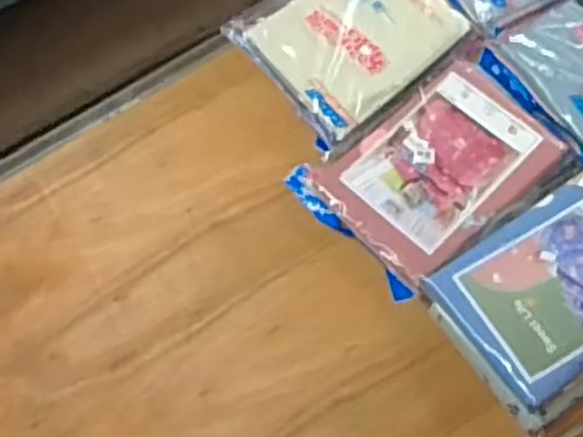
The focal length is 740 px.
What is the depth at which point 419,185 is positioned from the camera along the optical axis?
1.203m

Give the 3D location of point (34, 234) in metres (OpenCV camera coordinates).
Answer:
(-0.430, 0.032, 1.325)

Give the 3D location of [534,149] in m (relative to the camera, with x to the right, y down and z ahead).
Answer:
(0.392, -0.113, 1.182)

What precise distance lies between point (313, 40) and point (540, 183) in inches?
18.22

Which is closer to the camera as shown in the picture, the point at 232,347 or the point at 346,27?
the point at 232,347

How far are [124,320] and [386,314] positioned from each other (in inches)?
16.71

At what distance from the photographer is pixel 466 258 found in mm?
1126

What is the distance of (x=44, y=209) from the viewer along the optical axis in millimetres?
1347

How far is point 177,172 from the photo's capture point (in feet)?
4.425

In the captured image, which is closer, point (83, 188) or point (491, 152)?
point (491, 152)

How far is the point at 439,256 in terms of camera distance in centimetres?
114.0

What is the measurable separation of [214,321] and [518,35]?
28.10 inches

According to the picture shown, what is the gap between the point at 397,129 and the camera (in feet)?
4.083

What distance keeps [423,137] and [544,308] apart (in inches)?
13.96

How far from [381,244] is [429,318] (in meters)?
0.142

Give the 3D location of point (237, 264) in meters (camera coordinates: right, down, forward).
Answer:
(-0.087, 0.079, 1.257)

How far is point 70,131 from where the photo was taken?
1.402m

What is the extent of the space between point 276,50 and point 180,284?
0.429m

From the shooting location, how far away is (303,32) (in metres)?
1.332

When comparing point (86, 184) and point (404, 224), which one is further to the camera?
point (86, 184)

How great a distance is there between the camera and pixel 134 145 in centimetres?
137.5
